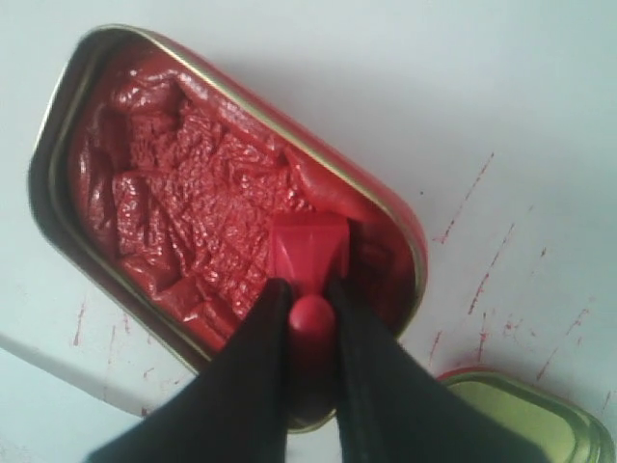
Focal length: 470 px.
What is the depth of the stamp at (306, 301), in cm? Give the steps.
Physical size ≈ 5.0 cm
Opposite edges: (300, 421), (311, 212)
Apparent size = √((311 − 300)² + (421 − 212)²) = 209 px
Distance = focal length × physical size / apparent size = 470 × 5.0 / 209 = 11.2 cm
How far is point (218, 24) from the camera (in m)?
0.178
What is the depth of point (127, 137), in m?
0.145
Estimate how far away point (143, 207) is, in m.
0.147
